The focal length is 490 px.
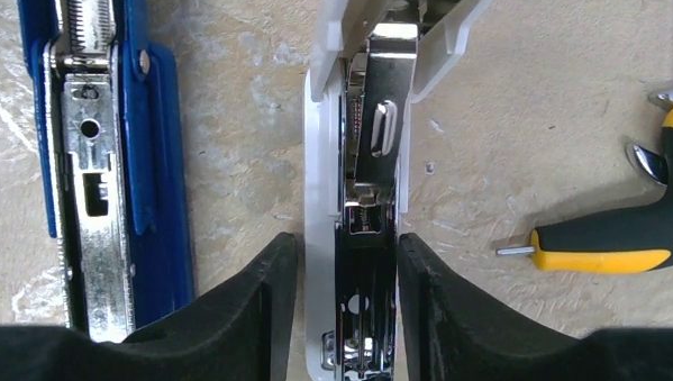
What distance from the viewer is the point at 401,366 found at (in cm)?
16.8

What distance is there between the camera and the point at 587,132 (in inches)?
6.39

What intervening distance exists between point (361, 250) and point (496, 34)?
3.20 inches

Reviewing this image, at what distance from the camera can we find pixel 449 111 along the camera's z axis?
0.15m

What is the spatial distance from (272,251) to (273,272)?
16 millimetres

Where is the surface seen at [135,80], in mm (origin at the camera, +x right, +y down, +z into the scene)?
(-47, -26, 116)

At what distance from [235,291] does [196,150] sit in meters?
0.06

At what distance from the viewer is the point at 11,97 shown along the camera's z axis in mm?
134

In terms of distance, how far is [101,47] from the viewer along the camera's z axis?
112 mm

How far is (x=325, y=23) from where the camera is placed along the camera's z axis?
0.310 feet

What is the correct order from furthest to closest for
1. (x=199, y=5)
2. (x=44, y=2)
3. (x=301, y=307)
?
1. (x=301, y=307)
2. (x=199, y=5)
3. (x=44, y=2)

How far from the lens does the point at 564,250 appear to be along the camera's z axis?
6.13 inches

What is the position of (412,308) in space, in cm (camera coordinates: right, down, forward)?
(1.8, 2.8, 11.3)

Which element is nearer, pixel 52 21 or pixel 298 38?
pixel 52 21

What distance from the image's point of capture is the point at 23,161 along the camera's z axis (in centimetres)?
13.8

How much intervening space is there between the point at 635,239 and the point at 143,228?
14.8cm

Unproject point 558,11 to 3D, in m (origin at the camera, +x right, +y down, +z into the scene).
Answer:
(0.071, -0.057, 0.153)

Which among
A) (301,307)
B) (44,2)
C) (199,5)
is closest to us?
(44,2)

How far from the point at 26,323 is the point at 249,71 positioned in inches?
3.92

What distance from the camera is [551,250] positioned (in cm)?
15.6

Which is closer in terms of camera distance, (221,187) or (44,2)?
(44,2)

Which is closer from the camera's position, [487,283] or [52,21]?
[52,21]

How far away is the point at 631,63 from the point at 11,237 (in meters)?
0.20
